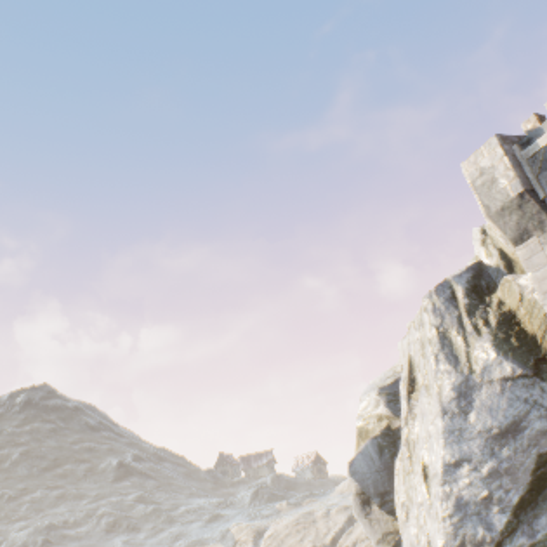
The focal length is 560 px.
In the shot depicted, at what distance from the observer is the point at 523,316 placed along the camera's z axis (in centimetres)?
1989

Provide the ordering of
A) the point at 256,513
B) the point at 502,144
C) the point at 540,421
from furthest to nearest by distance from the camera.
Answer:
the point at 256,513
the point at 540,421
the point at 502,144

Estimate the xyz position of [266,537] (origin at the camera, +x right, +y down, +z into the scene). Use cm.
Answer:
(-146, 2741, 6309)

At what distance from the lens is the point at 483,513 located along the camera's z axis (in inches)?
737

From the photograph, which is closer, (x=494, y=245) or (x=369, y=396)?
(x=494, y=245)

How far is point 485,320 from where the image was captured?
810 inches

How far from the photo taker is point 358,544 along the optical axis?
52190 millimetres

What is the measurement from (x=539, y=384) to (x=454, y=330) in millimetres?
3515

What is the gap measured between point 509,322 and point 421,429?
516 centimetres

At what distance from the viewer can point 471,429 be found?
19.3 meters

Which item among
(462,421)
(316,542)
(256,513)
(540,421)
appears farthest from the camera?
(256,513)

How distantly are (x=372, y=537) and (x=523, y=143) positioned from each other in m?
22.9

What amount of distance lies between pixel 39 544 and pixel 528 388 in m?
70.5

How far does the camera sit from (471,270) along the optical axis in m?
22.8

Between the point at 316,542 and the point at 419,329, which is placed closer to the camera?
the point at 419,329

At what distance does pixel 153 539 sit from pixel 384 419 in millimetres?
56187

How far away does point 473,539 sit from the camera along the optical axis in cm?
1879

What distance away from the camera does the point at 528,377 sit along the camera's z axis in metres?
18.4

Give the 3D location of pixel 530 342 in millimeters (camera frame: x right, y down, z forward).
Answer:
(7913, 2001, 19304)

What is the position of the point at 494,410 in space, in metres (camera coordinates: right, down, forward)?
(6.60, 4.05, 18.97)

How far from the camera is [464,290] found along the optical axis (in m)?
21.8

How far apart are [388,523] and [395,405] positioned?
22.4 feet

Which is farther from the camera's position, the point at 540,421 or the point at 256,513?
the point at 256,513
